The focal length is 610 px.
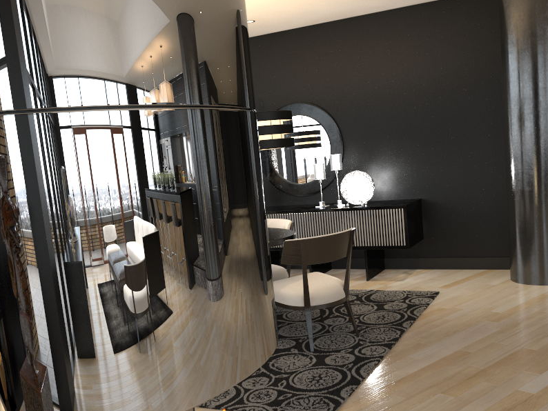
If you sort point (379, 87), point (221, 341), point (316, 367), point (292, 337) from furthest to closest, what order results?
point (379, 87)
point (292, 337)
point (316, 367)
point (221, 341)

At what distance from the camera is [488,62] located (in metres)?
6.02

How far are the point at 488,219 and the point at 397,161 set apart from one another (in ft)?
3.66

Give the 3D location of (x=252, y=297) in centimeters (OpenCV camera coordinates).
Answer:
(-5, 21, 138)

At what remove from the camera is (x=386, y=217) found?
6.04 m

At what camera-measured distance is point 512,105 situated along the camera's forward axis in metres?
5.37

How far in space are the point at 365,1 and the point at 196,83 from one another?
202 inches

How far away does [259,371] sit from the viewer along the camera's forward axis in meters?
3.84

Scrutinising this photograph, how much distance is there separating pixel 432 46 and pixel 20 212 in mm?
5829

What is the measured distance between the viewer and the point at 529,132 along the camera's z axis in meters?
5.28

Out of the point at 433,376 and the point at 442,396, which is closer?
the point at 442,396

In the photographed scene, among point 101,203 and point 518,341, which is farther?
point 518,341

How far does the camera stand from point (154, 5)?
1147 mm

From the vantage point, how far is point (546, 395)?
3114mm

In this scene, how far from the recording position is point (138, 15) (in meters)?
1.12

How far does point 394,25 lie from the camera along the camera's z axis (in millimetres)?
6393

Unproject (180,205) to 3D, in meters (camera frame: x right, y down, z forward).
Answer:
(-0.18, 0.00, 1.18)

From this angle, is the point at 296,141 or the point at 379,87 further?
the point at 296,141

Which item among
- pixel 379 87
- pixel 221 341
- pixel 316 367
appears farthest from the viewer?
pixel 379 87

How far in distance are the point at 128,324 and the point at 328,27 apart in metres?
6.07

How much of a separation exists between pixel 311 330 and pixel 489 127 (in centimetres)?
315

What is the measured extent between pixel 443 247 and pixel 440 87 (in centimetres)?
165

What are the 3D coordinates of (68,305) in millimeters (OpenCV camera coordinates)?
(-356, 174, 1052)
